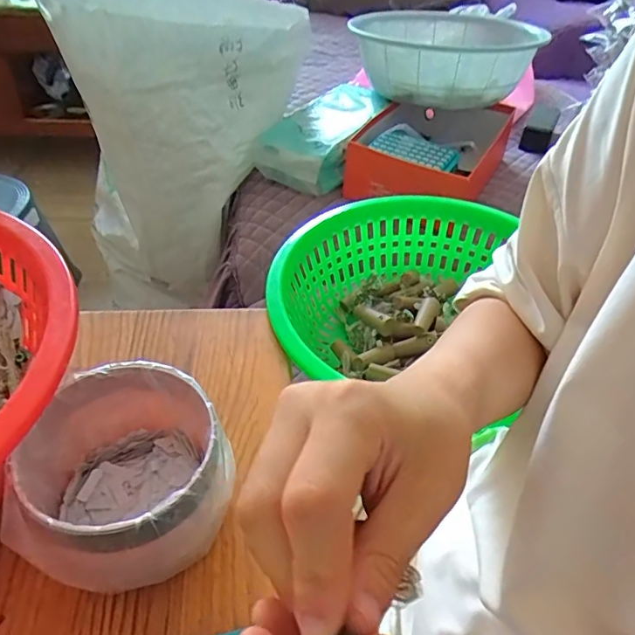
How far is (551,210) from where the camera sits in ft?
0.988

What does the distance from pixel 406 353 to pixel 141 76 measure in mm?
497

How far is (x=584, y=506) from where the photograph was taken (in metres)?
0.243

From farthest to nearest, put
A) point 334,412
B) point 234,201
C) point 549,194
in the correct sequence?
point 234,201, point 549,194, point 334,412

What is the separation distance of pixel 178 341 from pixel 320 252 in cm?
21.1

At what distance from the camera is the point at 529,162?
3.127ft

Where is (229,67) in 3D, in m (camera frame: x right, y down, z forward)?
(-0.129, -0.365, 0.774)

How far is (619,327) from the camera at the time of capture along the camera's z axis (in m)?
0.229

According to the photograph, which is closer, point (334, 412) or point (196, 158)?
point (334, 412)

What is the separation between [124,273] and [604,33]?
3.051 feet

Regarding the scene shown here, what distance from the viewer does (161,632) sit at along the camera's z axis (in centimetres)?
31.6

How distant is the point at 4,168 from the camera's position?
1791mm

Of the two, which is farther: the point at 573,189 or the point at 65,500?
the point at 65,500

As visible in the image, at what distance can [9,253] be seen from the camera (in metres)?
0.406

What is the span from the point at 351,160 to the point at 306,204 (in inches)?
3.98

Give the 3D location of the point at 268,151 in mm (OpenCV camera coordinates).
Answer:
(-76, -258, 822)

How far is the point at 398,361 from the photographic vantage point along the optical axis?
0.564 meters

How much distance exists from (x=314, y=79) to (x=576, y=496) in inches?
45.63

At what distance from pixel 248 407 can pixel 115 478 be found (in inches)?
4.55

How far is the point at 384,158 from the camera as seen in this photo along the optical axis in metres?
0.794

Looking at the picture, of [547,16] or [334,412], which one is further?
[547,16]

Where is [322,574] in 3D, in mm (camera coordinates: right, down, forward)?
(1, 67, 138)

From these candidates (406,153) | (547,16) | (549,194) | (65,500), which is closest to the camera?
(549,194)
